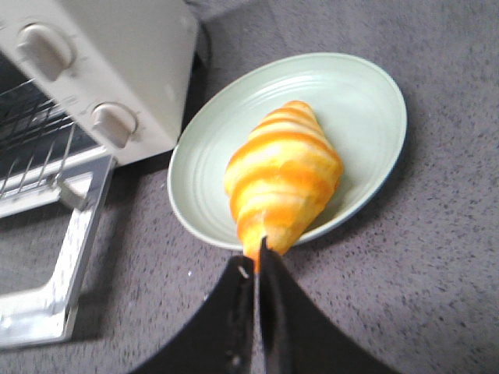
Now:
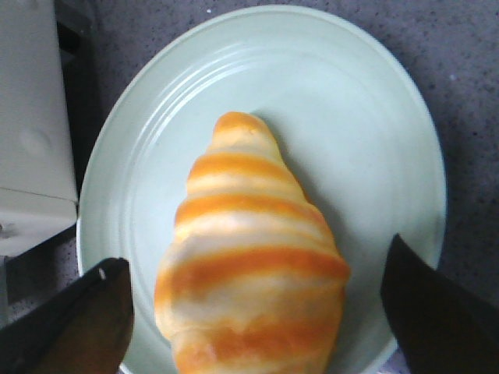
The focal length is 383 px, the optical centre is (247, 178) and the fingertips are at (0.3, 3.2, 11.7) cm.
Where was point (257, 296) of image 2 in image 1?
[292, 150]
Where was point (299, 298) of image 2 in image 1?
[313, 159]
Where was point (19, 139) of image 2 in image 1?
[165, 87]
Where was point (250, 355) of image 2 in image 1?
[280, 178]
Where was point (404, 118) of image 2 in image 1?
[393, 117]
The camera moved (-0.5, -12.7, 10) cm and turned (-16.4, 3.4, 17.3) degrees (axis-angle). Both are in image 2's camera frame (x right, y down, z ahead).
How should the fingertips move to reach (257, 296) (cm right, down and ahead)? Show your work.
In image 1: (292, 150)
Lens distortion: small
Without the rotation = (292, 150) rotated by (16.4, -3.4, -17.3) degrees = (243, 26)
Disparity in y = 26 - 296 = -270 px
Pixels from centre = 26 - 178 = -152 px
Depth = (focal length * move down - pixels from centre * move ahead) / disparity = (383 * (-12.7) - (-152) * 10) / (-270) = (-4864.1 - (-1520)) / (-270) = -3344.1 / (-270) = 12.4 cm
Right of the camera = (x - centre x) * depth / focal length = (257 - 247) * 12.4 / 383 = 0.3 cm
Down from the camera = (y - centre y) * depth / focal length = (296 - 178) * 12.4 / 383 = 3.8 cm
From the fingertips = (right, down, depth) - fingertips = (0.3, 3.8, 12.4) - (0.3, 3.2, 11.7) = (0.0, 0.6, 0.7) cm
Would closing now pinch that exact spot? yes
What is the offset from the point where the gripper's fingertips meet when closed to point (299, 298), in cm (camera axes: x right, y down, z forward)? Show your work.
In image 1: (313, 159)
Lens distortion: small
Without the rotation = (313, 159) rotated by (16.4, -3.4, -17.3) degrees = (267, 30)
Disparity in y = 30 - 298 = -268 px
Pixels from centre = 30 - 178 = -148 px
Depth = (focal length * move down - pixels from centre * move ahead) / disparity = (383 * (-12.7) - (-148) * 10) / (-268) = (-4864.1 - (-1480)) / (-268) = -3384.1 / (-268) = 12.6 cm
Right of the camera = (x - centre x) * depth / focal length = (299 - 247) * 12.6 / 383 = 1.7 cm
Down from the camera = (y - centre y) * depth / focal length = (298 - 178) * 12.6 / 383 = 3.9 cm
From the fingertips = (right, down, depth) - fingertips = (1.7, 3.9, 12.6) - (0.3, 3.2, 11.7) = (1.4, 0.7, 0.9) cm
Would closing now pinch that exact spot? maybe
